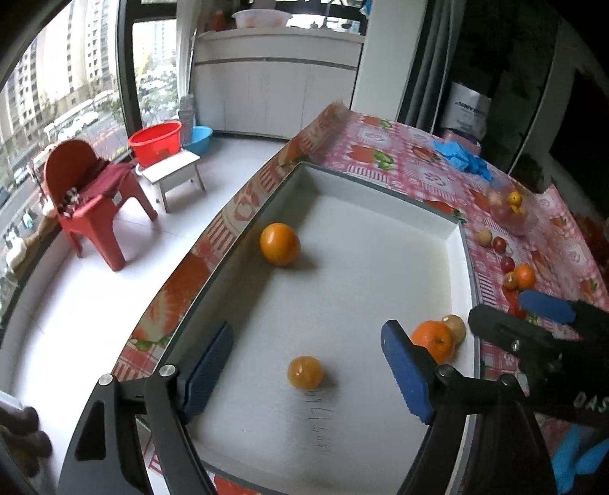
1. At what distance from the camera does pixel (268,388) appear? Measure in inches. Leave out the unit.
5.6
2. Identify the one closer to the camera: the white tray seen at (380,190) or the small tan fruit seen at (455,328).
small tan fruit
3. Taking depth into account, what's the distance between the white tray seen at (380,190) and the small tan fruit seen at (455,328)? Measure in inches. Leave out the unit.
6.7
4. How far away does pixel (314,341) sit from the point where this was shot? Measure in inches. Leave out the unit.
6.6
